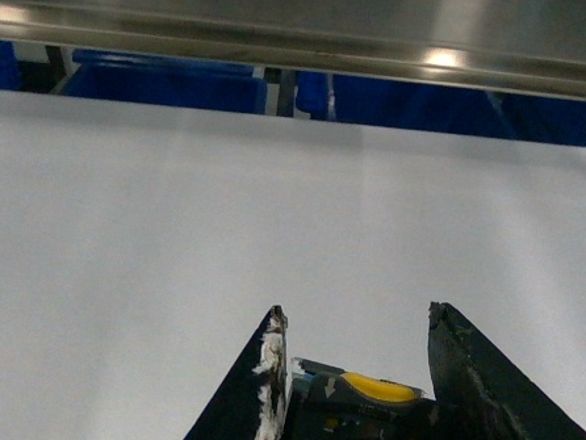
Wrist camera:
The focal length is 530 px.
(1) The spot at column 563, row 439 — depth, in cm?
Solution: 6.5 centimeters
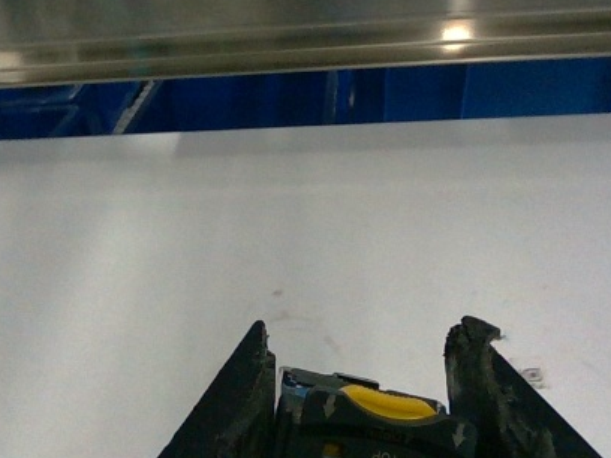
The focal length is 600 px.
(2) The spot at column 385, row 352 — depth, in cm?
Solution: 35.6 centimeters
